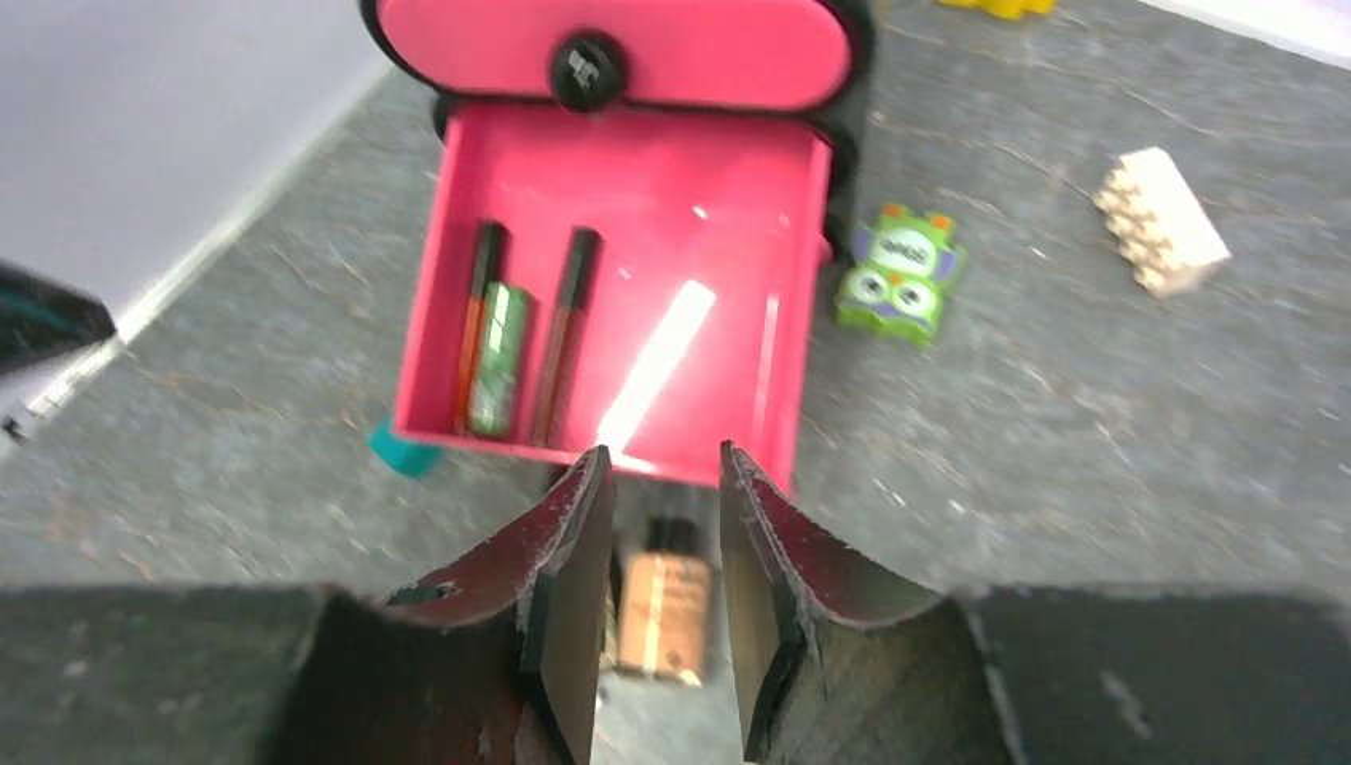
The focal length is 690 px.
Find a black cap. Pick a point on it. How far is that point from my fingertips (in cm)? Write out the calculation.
Where the fingertips would meet: at (664, 462), depth ≈ 15.0 cm
Black cap: at (489, 247), depth ≈ 32.5 cm
Forward = object depth - fingertip depth = 32.5 - 15.0 = 17.5 cm
Right of the fingertips ≈ -8.4 cm
Down from the fingertips ≈ -8.1 cm
Straight-line distance = √(forward² + right² + down²) = √(17.5² + (-8.4)² + (-8.1)²) = 21.0 cm
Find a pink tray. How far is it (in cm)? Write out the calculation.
Location: (697, 187)
Edge pixels: (424, 255), (810, 312)
Size in pixels = √((810 - 424)² + (312 - 255)²) = 390 px
Real size ≈ 17.2 cm
Distance from the camera = focal length · real size / size in pixels = 690 · 17.2 / 390 = 30.4 cm
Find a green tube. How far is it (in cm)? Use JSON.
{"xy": [509, 303], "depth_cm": 31.3}
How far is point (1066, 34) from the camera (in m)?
0.409
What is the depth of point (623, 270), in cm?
31.8
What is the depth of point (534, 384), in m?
0.315
